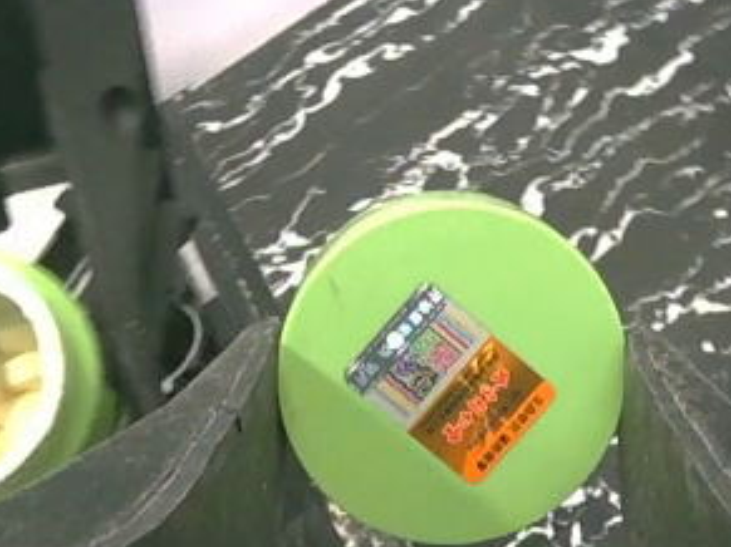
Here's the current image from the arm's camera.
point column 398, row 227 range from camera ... 13.4 centimeters
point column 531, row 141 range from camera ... 66.7 centimeters
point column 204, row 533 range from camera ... 9.0 centimeters
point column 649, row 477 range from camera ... 10.8 centimeters
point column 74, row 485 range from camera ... 9.1 centimeters
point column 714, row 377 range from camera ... 52.0 centimeters
